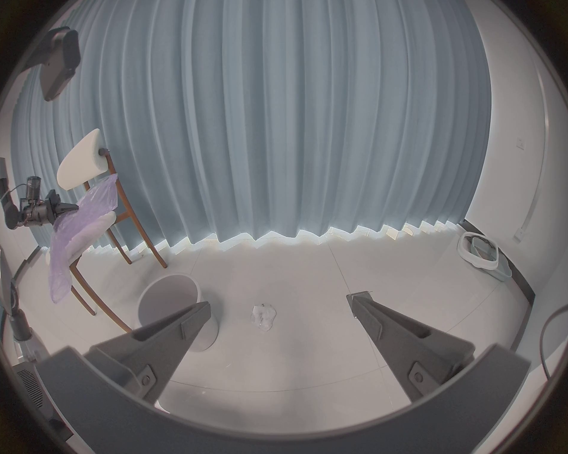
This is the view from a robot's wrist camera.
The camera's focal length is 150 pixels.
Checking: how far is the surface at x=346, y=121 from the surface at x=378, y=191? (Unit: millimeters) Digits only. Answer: 442
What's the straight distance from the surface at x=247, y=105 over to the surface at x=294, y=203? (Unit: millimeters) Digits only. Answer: 518
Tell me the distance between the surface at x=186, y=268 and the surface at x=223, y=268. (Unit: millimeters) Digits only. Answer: 226
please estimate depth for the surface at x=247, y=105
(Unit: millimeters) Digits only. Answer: 545
